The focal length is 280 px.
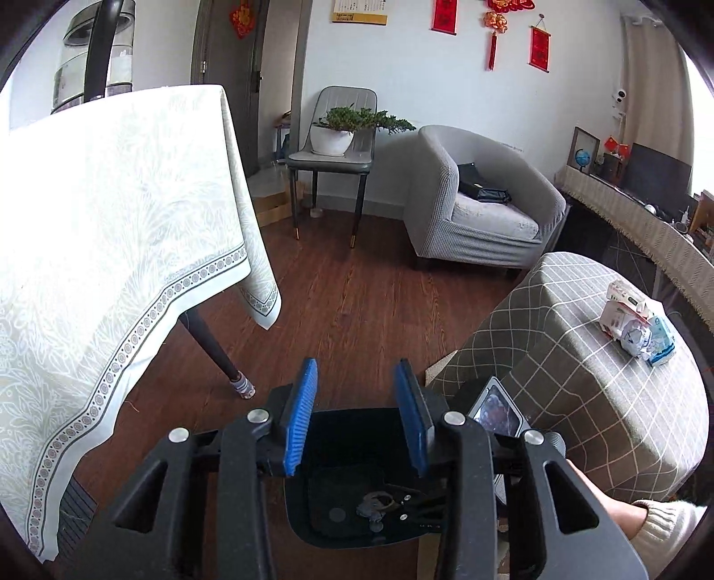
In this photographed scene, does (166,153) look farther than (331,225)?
No

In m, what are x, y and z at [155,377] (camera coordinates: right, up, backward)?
(-0.630, -0.257, -0.668)

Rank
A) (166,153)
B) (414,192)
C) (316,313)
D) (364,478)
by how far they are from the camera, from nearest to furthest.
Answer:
(166,153) < (364,478) < (316,313) < (414,192)

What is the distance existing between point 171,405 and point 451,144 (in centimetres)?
170.0

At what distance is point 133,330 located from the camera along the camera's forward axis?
22.1cm

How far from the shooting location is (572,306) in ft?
0.920

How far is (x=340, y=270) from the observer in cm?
121.2

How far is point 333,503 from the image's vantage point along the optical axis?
0.486 m

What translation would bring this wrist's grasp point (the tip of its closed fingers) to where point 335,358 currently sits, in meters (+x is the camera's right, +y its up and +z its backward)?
(-0.060, -0.160, -0.706)

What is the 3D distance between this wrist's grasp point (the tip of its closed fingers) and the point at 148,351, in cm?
26.2

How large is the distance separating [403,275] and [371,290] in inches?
7.80

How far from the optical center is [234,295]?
1.014 metres

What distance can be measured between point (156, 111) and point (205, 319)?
2.774 ft

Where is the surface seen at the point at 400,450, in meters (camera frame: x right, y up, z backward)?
(0.090, -0.303, -0.472)

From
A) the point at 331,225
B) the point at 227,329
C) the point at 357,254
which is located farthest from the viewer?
the point at 331,225

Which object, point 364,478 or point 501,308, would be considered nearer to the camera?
point 501,308

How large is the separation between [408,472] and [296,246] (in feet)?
3.746

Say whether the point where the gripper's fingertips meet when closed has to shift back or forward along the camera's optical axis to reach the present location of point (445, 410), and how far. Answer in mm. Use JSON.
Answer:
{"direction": "back", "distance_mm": 43}

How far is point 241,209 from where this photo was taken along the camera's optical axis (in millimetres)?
373

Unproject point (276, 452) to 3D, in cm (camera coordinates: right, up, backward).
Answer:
(-2.4, -4.8, -7.1)

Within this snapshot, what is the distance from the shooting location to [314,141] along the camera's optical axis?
1201 millimetres

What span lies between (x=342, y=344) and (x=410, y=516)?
71.4cm

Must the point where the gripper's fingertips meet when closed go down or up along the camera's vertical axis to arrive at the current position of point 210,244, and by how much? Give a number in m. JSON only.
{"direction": "up", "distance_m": 0.101}

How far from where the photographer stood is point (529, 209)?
1.115 m

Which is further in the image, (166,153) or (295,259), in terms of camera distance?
(295,259)

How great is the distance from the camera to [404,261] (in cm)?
133.5

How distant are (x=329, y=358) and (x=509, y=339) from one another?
1.853 feet
